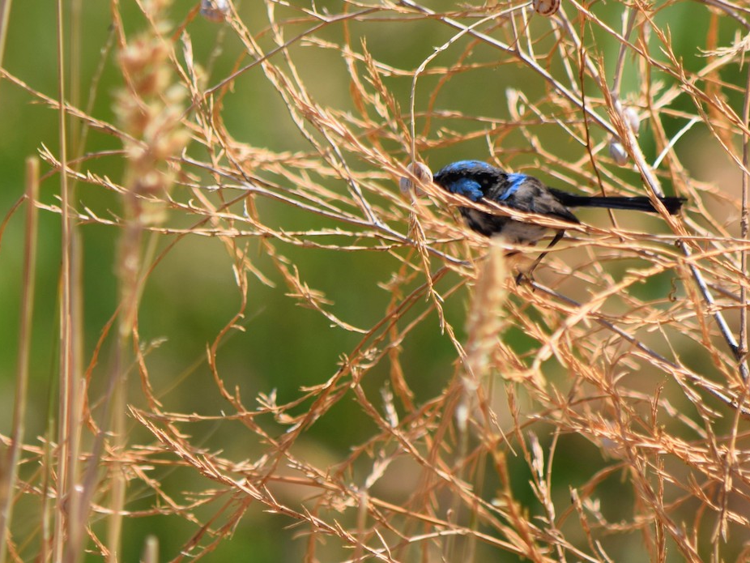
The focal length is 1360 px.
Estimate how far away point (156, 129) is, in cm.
34.5
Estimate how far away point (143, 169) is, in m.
0.341
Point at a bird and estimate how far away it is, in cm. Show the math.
Location: (526, 202)
Endpoints: (436, 182), (679, 211)
Apparent size = √((679 - 436)² + (211 - 182)²) = 245 px
Real size ≈ 12.5 cm
Depth = focal length × real size / apparent size = 1360 × 12.5 / 245 = 69.4 cm
